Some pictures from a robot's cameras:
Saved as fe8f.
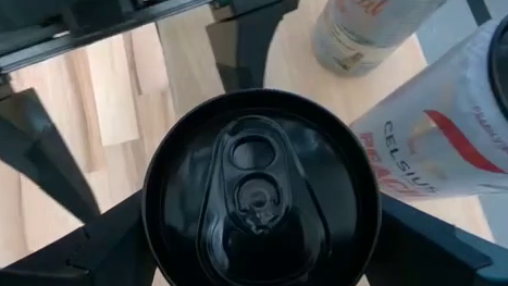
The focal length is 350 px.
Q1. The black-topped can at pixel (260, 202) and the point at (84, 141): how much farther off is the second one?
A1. 30.0 cm

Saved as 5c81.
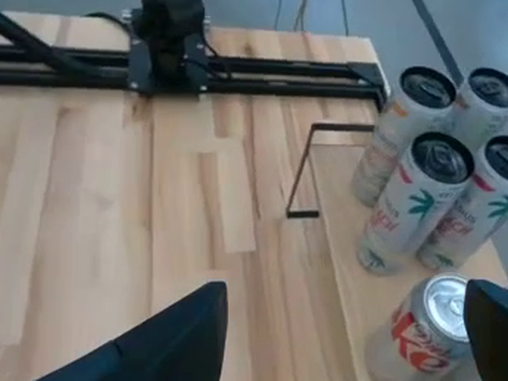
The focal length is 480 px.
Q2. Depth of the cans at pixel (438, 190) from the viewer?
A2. 36.4 cm

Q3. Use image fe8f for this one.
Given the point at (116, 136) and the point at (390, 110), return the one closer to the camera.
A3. the point at (390, 110)

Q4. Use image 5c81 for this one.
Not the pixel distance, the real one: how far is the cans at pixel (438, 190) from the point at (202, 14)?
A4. 51.7 cm

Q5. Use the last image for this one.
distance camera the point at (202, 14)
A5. 75.0 cm

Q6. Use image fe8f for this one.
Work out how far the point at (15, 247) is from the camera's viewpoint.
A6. 35.1 cm

